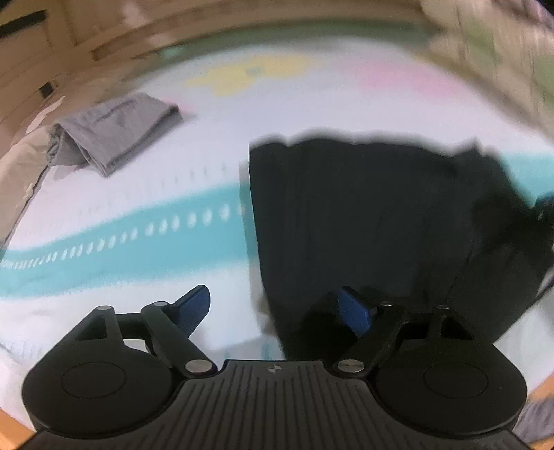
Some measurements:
Operator: 130 mm — is the spot at pixel <242, 155> closer than that to the camera?
Robot: No
Operator: 400 mm — is the spot at pixel <252, 249> closer than that to the camera?
Robot: Yes
Operator: 200 mm — is the spot at pixel <256, 126> closer than that to the camera?
Robot: No
Operator: 140 mm — is the spot at pixel <267, 186> closer than that to the camera?
Robot: No
Operator: 300 mm — is the spot at pixel <222, 307> closer than that to the camera?
Robot: Yes
Operator: 1900 mm — is the spot at pixel <140, 51> closer than that to the camera?
Robot: Yes
Operator: what depth is the spot at pixel <184, 110> at
Tell me briefly.
Robot: Roughly 453 mm from the viewpoint.
Operator: Calculate the distance from the spot at pixel <184, 110> to the spot at pixel <267, 186>. Tell me briefly.
Robot: 353 mm
